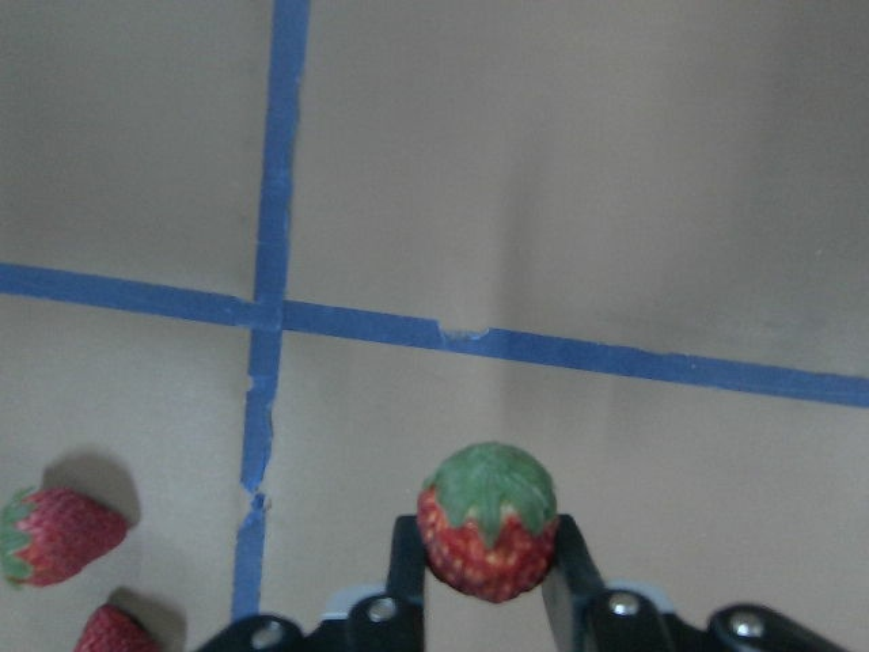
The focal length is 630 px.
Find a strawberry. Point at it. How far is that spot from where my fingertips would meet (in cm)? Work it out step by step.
Where the fingertips would meet: pixel (484, 554), depth ≈ 16.0 cm
Strawberry: pixel (486, 516), depth ≈ 13.5 cm
Ahead = object depth - fingertip depth = 13.5 - 16.0 = -2.5 cm
Right of the fingertips ≈ -0.1 cm
Down from the fingertips ≈ -1.7 cm
Straight-line distance = √(ahead² + right² + down²) = √((-2.5)² + (-0.1)² + (-1.7)²) = 3.0 cm
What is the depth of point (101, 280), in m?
0.20
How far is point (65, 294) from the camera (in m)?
0.20
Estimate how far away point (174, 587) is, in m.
0.23
